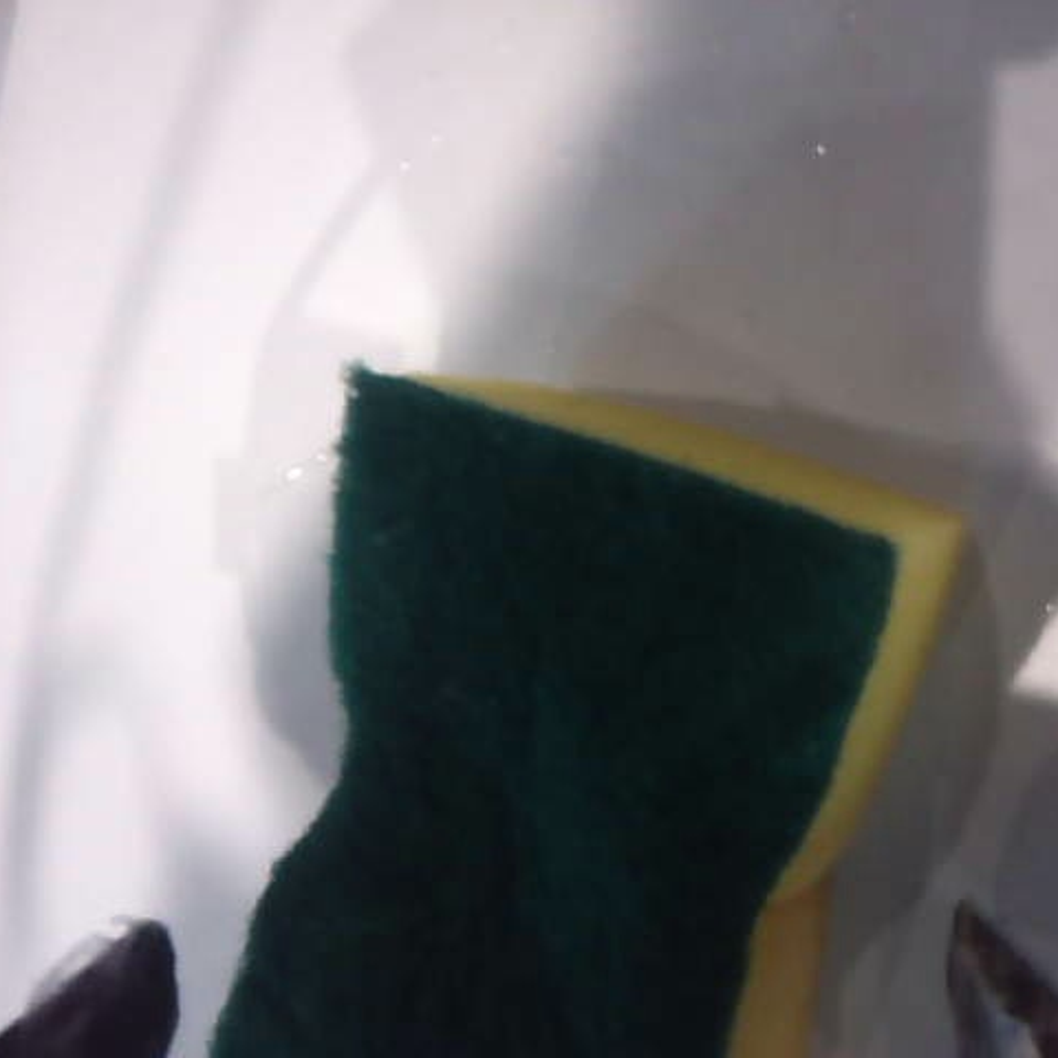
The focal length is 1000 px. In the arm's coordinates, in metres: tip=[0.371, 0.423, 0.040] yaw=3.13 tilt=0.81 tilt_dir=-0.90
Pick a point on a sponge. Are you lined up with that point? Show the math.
Sponge: at (631, 633)
Going straight down, the gripper lands at: (619, 891)
Error right in the image ~ 0.003 m
Error up in the image ~ 0.027 m
Image right, in the arm's axes = (cos(yaw), sin(yaw)) = (cos(3.13), sin(3.13)) = (-1.000, 0.012)
Image up, in the arm's axes = (-sin(yaw), cos(yaw)) = (-0.012, -1.000)
Move = error right * image right + error up * image up = 0.003 * (-1.000, 0.012) + 0.027 * (-0.012, -1.000) = (-0.003, -0.027) m
Goal = tip + move = (0.371, 0.423) + (-0.003, -0.027) = (0.368, 0.396) m
Distance to move = sqrt((-0.003)**2 + (-0.027)**2) = 0.027 m
Lined up (within 0.02 m)? 0.027 >= 0.02, so no
